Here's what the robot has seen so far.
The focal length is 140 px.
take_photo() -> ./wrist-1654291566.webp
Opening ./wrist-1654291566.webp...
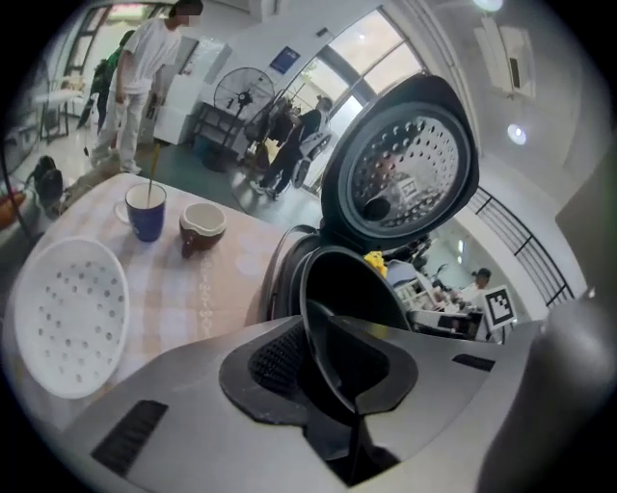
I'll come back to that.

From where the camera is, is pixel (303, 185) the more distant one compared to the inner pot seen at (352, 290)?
Yes

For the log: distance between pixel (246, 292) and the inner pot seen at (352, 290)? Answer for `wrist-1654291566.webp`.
Approx. 0.21 m

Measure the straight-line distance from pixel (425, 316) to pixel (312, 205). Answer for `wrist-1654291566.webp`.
Approx. 3.17 m

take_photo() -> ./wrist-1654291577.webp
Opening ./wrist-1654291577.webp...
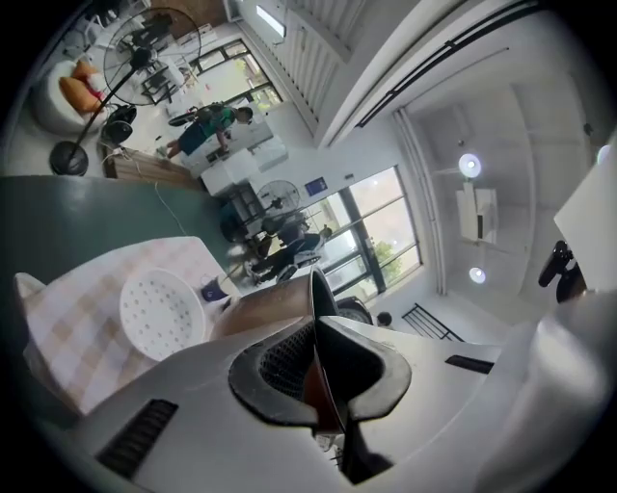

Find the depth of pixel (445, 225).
Approx. 3.72 m

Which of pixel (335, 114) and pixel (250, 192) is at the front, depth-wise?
Pixel (335, 114)

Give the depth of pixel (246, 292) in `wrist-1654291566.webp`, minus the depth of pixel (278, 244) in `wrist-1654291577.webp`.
-2.76 m

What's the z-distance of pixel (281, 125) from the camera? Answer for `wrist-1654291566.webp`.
Approx. 1.87 m

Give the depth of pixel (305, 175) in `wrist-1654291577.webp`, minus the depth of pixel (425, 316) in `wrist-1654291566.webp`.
2.78 m

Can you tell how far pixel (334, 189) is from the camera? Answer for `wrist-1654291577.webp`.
Approx. 3.17 m

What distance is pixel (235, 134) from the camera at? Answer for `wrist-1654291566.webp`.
Approx. 1.95 m

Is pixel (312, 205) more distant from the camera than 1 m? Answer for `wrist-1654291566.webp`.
Yes

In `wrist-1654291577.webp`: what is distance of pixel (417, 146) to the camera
Approx. 2.75 m

